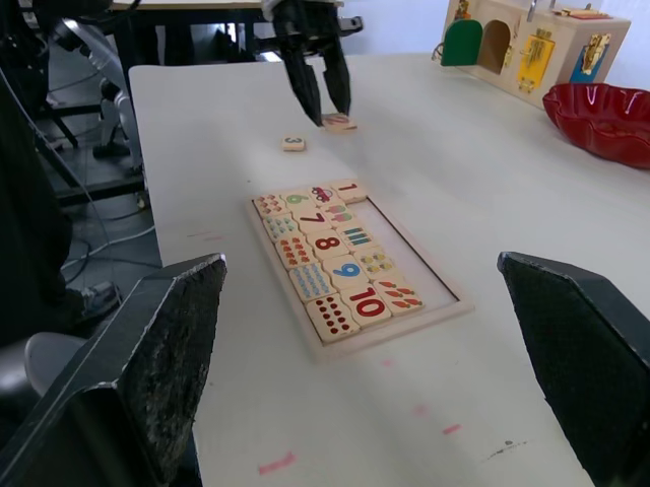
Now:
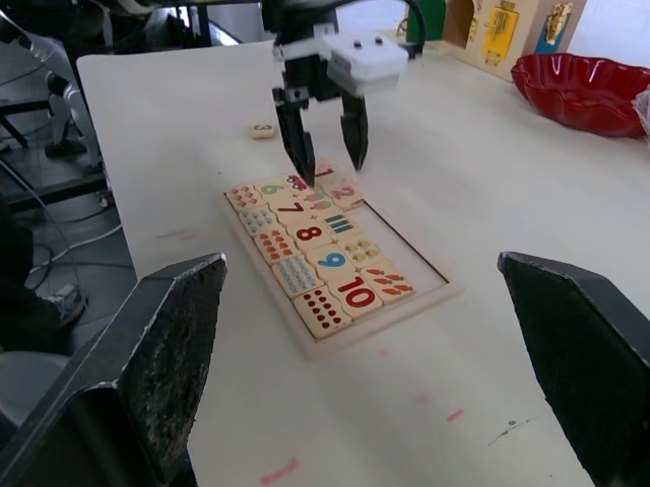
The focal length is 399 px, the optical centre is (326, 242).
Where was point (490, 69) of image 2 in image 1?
[523, 96]
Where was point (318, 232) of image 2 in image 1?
[336, 243]
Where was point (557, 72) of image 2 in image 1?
[591, 102]
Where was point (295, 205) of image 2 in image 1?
[316, 215]
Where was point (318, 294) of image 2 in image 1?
[330, 301]
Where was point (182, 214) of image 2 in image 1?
[210, 217]
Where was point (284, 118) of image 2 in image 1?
moved
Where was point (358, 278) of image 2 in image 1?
[370, 289]
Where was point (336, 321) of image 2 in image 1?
[345, 327]
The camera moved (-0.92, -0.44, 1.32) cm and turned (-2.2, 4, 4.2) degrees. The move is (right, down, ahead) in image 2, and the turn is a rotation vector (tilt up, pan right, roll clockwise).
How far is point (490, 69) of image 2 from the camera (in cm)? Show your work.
Match in image 1: (523, 96)
Lens distortion: small
Corrected for the turn = (523, 96) rotated by (2.2, -4, -4.2) degrees = (481, 70)
Disparity in x = 481 - 490 = -9 px, too small to triangulate
Estimated depth ≈ 64.3 cm
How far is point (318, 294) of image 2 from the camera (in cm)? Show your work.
Match in image 1: (330, 301)
Lens distortion: small
Corrected for the turn = (330, 301) rotated by (2.2, -4, -4.2) degrees = (306, 286)
Disparity in x = 306 - 318 = -12 px
Pixels from centre = 306 - 326 = -20 px
Depth = (focal length × move right - pixels from centre × move ahead) / disparity = (399 × (-0.92) - (-20) × 1.32) / (-12) = (-367.08 - (-26.4)) / (-12) = -340.68 / (-12) = 28.4 cm
